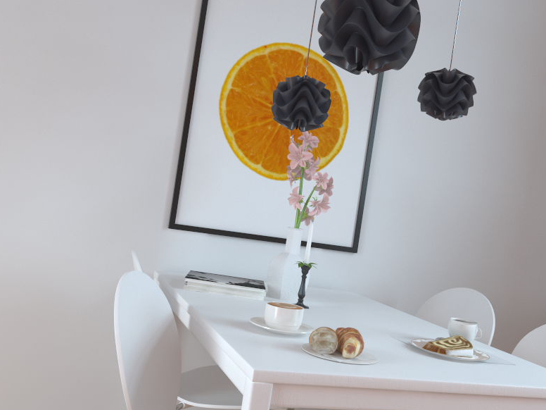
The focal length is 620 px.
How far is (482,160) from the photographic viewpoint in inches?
111

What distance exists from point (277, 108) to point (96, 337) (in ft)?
3.75

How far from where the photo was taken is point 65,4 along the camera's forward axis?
7.29 feet

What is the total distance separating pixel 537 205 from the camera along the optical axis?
2929 mm

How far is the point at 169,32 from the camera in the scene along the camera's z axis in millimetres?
2344

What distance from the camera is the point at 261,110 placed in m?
2.46

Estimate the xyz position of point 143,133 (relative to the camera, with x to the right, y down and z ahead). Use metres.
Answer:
(-0.48, -0.27, 2.33)

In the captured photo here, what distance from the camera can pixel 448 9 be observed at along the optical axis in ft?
8.96

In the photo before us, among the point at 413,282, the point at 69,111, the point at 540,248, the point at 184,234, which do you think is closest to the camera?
the point at 69,111

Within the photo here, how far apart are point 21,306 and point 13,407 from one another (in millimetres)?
367

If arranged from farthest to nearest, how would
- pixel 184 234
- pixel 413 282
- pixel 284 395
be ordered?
pixel 413 282 > pixel 184 234 > pixel 284 395

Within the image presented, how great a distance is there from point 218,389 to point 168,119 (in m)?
1.00

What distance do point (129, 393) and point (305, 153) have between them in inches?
42.7

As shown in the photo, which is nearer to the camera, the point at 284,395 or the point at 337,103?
the point at 284,395

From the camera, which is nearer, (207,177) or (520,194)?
(207,177)

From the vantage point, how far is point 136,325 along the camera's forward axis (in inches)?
56.6

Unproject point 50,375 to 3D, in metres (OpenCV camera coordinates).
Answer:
(-0.81, 0.62, 2.26)

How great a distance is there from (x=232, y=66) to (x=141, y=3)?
41 cm

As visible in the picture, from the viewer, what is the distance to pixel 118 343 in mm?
1263

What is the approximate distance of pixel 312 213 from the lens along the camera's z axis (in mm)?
2078

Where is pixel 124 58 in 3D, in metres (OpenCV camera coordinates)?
(-0.55, -0.54, 2.29)

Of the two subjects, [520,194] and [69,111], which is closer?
[69,111]

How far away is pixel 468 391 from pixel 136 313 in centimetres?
75
